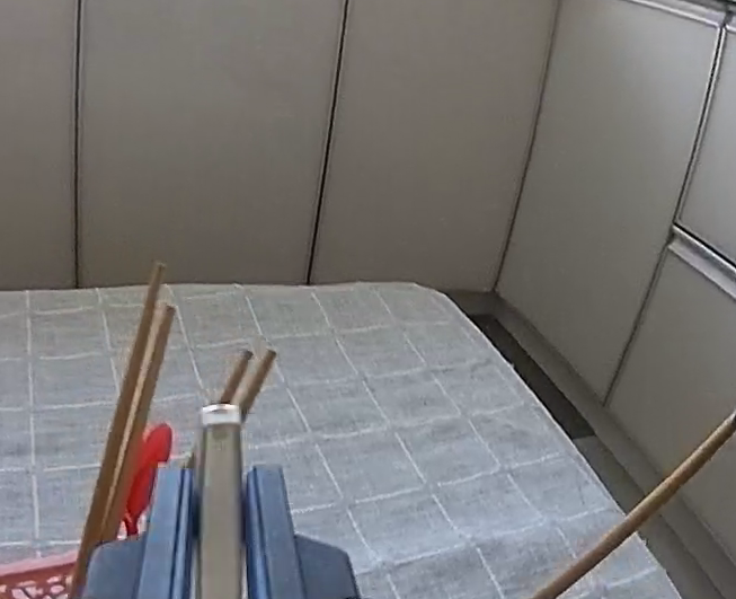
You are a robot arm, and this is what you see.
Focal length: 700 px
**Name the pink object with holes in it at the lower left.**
A plastic basket

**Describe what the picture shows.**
A blue gripper holds an upright metallic-looking item over a cloth-covered table, with wooden sticks and a red item in a pink basket nearby and plain cabinet-like panels behind.

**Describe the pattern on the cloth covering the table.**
It has a grid of thin pale lines on a grey background.

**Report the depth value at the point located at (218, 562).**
11.2 cm

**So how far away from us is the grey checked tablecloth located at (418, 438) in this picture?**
56.6 cm

